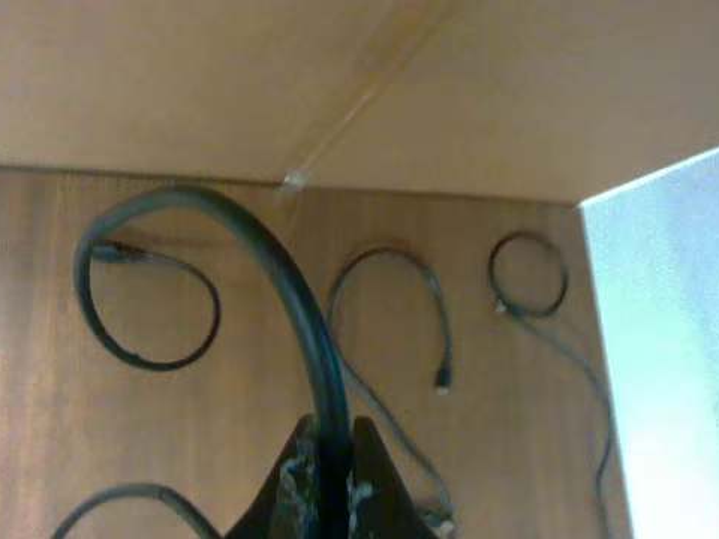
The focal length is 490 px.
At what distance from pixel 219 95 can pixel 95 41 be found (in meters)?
0.082

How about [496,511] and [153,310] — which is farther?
[496,511]

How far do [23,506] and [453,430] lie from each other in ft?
1.294

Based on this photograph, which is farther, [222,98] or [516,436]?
[516,436]

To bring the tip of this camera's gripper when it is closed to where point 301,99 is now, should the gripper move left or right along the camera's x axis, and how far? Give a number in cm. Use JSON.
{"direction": "left", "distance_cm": 3.7}

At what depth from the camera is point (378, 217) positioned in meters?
0.537

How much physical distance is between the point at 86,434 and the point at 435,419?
13.07 inches

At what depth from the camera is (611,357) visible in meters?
0.623

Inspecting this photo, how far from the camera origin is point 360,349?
499mm

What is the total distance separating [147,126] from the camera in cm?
35.0

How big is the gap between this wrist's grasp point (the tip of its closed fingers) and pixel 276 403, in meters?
0.376

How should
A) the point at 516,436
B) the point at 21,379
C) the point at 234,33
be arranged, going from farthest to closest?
the point at 516,436, the point at 21,379, the point at 234,33

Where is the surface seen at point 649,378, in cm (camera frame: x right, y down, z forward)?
(34.2, 12.8, 58.0)

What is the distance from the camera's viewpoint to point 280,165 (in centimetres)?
44.6

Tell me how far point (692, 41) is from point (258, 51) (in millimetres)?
278

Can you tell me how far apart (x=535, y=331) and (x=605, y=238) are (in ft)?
0.509

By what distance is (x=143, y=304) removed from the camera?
419 mm

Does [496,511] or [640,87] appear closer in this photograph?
[640,87]

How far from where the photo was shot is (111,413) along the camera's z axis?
393mm

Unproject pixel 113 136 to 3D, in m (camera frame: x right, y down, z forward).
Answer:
(-0.186, -0.100, 0.360)

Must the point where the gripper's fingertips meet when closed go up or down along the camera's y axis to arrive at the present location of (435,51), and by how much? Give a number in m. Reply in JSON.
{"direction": "up", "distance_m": 0.167}

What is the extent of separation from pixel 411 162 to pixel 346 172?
2.50 inches

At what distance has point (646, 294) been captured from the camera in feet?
1.910

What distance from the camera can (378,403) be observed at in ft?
1.628

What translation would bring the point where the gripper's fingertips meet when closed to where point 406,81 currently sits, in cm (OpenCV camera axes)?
(3.5, -16.0, 23.2)

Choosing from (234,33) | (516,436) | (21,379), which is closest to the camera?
(234,33)

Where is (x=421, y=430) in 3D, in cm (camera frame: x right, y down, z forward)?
(6.5, 16.9, 51.2)
